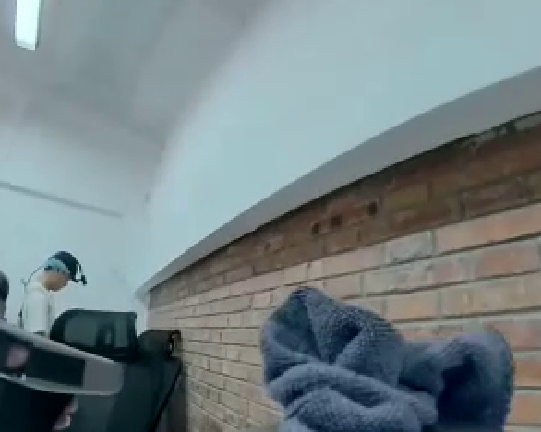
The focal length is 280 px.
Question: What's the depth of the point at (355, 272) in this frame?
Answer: 591 millimetres

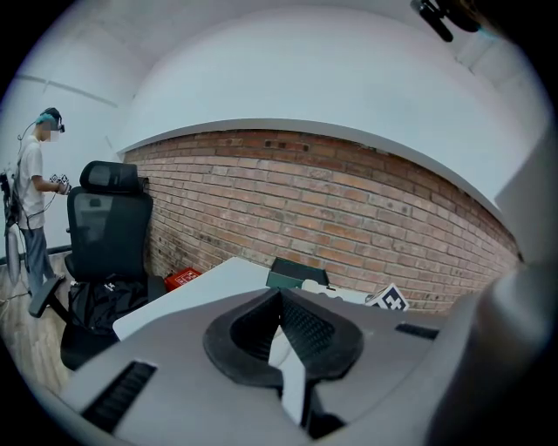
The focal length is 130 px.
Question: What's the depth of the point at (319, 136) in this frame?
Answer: 554 millimetres

